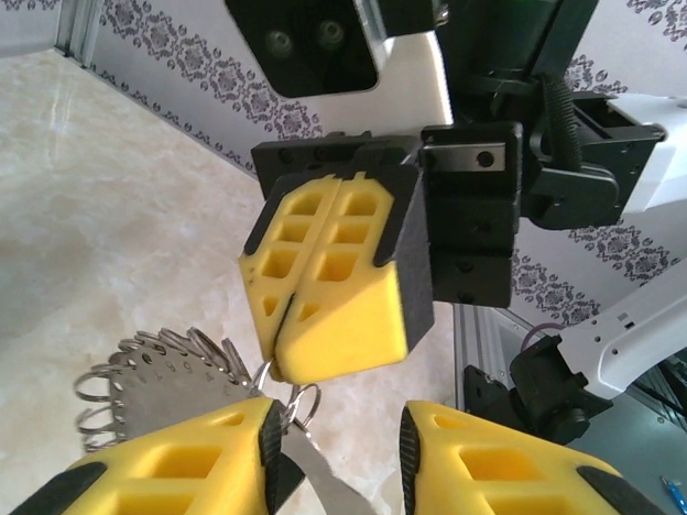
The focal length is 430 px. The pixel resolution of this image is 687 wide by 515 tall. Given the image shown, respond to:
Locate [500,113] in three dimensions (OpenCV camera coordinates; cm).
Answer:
(7.8, -7.1, 21.6)

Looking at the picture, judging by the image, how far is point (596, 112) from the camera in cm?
25.8

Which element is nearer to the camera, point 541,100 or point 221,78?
point 541,100

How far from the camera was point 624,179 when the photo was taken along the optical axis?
0.235 meters

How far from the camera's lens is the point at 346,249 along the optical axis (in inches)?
4.85

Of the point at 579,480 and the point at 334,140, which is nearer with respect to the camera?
the point at 579,480

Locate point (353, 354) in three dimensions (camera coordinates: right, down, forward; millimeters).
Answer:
(3, 27, 119)

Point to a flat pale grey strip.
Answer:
(323,490)

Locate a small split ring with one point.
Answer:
(304,398)

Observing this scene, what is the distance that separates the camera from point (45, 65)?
57.5 centimetres

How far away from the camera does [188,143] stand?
2.051ft

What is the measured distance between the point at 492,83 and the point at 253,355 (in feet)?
1.055

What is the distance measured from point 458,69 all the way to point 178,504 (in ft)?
0.652

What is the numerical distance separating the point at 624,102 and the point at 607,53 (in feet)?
1.279

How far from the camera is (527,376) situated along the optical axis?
1.489 feet

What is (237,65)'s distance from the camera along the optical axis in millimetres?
661

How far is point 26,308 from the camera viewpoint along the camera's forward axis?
1.095 ft

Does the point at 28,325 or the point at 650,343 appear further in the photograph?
the point at 650,343

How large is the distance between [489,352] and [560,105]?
0.510 meters
